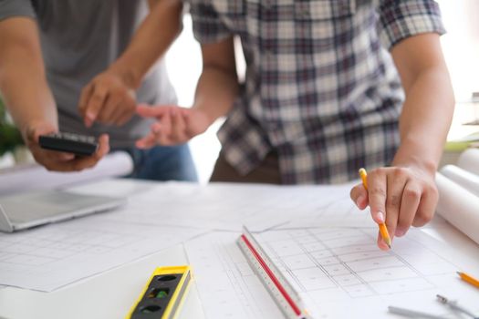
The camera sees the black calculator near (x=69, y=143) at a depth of 1.35m.
